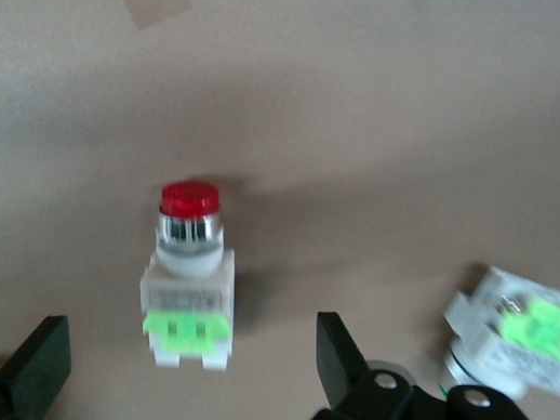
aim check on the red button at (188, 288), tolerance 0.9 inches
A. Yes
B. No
A.
